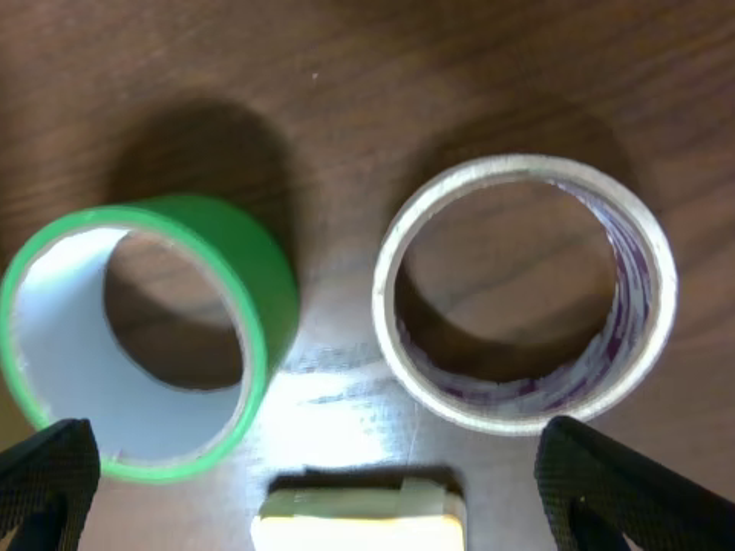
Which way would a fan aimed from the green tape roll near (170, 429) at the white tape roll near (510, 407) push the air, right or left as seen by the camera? right
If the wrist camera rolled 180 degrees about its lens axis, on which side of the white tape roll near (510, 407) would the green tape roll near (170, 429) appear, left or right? right
